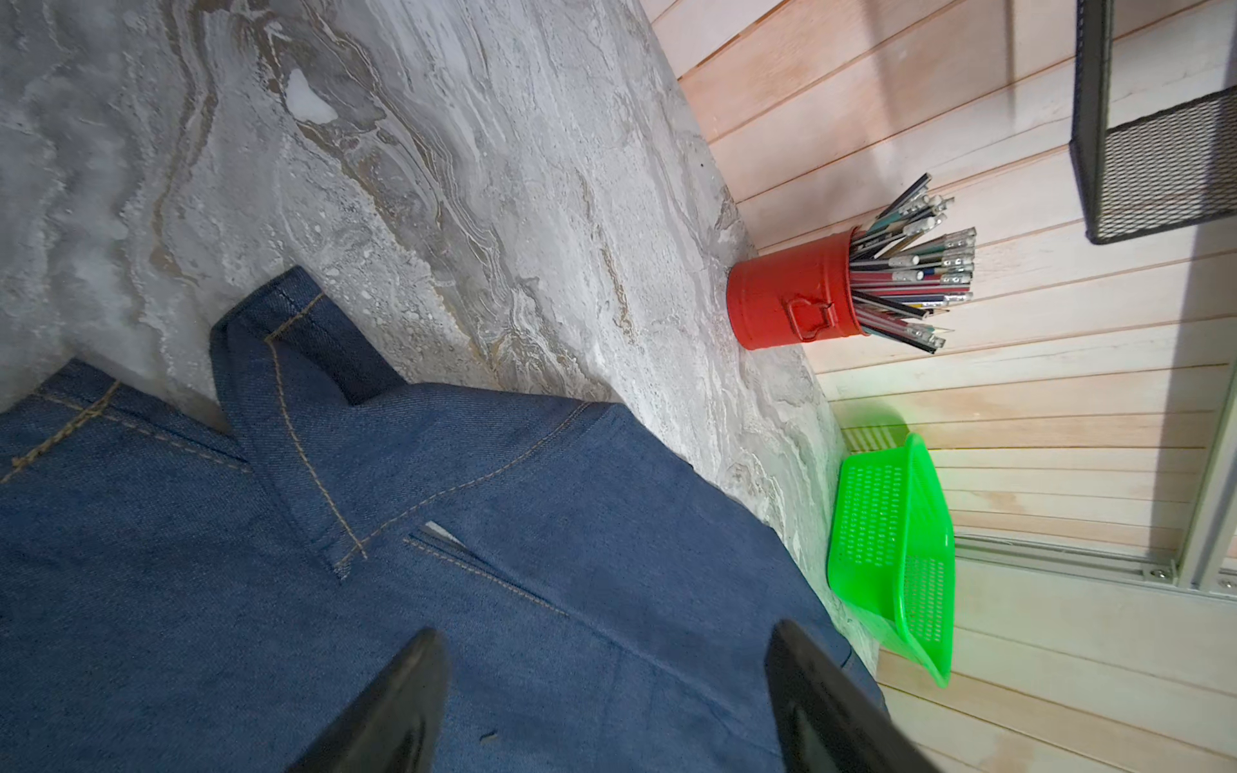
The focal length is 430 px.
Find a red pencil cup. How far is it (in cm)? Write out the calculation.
Pixel: (788, 291)
Edges: (727, 301), (849, 283)
Apparent span = sqrt((849 - 727)^2 + (301 - 283)^2) = 123 px
Physical span: about 11.1 cm
Distance = focal length * physical span / apparent span = 430 * 11.1 / 123 = 38.8 cm
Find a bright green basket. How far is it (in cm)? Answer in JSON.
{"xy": [891, 543], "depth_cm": 54.7}
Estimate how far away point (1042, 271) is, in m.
0.436
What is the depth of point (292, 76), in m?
0.193
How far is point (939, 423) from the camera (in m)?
0.642
